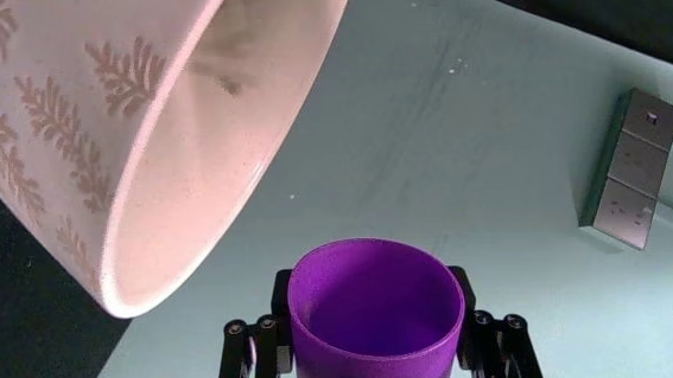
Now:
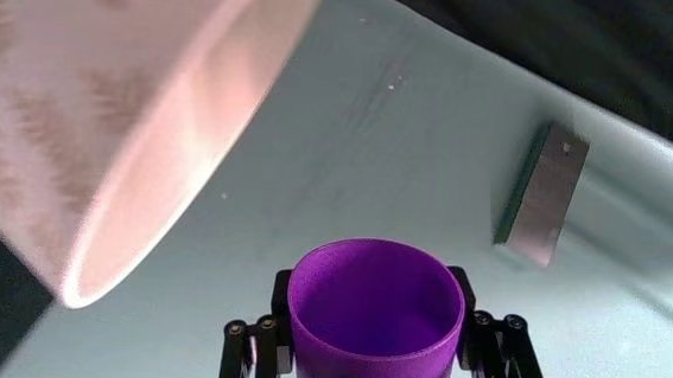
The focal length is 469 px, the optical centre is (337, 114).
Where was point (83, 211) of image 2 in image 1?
[102, 208]
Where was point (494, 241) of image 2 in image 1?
[579, 222]
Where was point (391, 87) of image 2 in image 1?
[451, 71]
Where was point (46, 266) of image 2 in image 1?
[83, 274]
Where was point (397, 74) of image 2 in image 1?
[456, 56]
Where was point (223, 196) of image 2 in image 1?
[291, 196]
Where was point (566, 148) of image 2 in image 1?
[652, 117]
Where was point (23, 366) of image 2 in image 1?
[120, 370]
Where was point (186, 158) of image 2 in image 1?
[237, 154]
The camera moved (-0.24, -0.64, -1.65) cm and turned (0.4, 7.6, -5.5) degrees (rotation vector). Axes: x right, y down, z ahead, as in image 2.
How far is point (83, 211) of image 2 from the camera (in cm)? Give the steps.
Match in image 1: (102, 208)
Lens distortion: small
With the camera's turn undone = (102, 208) rotated by (-0.4, -7.6, 5.5) degrees = (9, 191)
Disparity in x = 9 - 83 = -74 px
Pixels from centre = 9 - 337 = -328 px
Depth = (focal length · move right - pixels from centre · move ahead) / disparity = (469 · (-0.24) - (-328) · (-1.65)) / (-74) = (-112.56 - 541.2) / (-74) = -653.76 / (-74) = 8.8 cm
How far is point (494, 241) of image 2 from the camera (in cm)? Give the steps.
Match in image 1: (579, 222)
Lens distortion: small
With the camera's turn undone = (579, 222) rotated by (-0.4, -7.6, 5.5) degrees = (495, 238)
Disparity in y = 238 - 241 = -3 px, too small to triangulate
Estimated depth ≈ 81.3 cm
